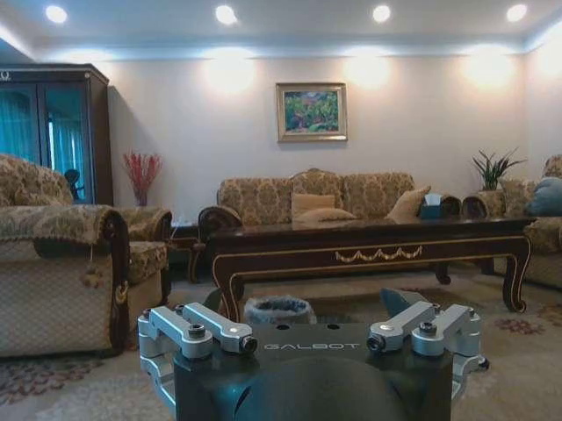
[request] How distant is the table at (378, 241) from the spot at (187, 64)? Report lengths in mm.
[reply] 3172
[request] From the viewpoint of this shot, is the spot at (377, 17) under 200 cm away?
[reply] No
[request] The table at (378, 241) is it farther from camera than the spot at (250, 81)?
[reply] No
